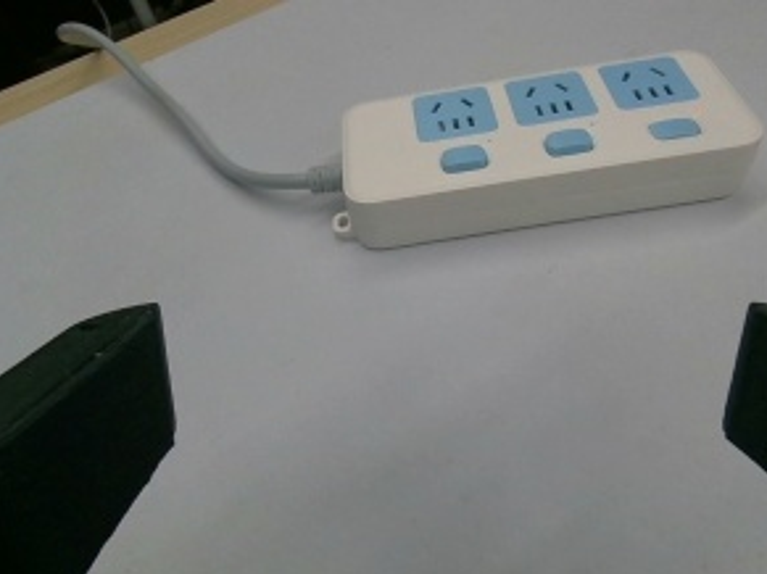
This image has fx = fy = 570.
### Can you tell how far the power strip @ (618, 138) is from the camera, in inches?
9.0 inches.

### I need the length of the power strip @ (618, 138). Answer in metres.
I make the power strip @ (618, 138) about 0.166 metres.

